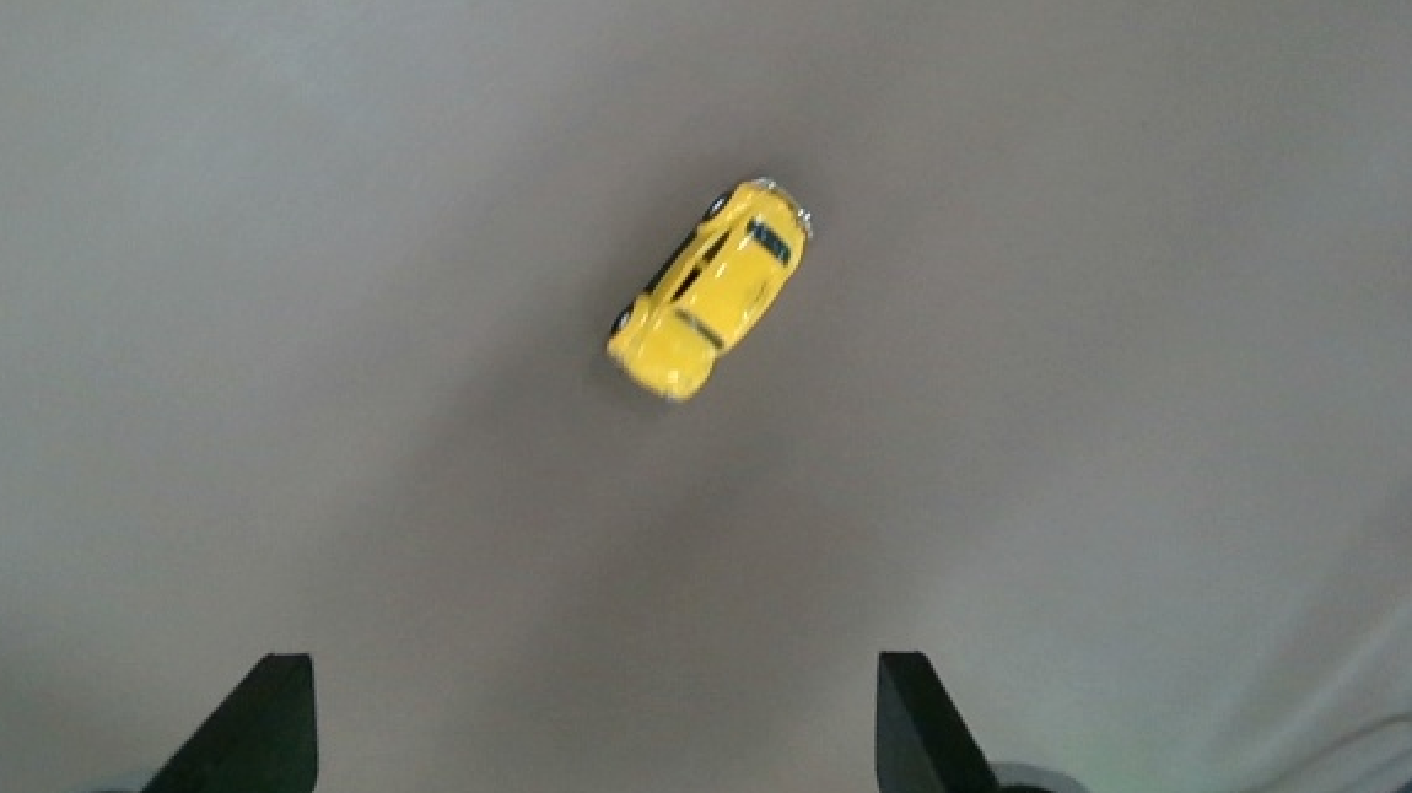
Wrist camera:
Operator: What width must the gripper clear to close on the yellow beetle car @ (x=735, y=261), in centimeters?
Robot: roughly 4.7 centimeters
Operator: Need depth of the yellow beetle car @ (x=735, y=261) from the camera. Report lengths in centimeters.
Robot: roughly 41.1 centimeters
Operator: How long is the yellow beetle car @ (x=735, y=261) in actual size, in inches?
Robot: roughly 4.2 inches
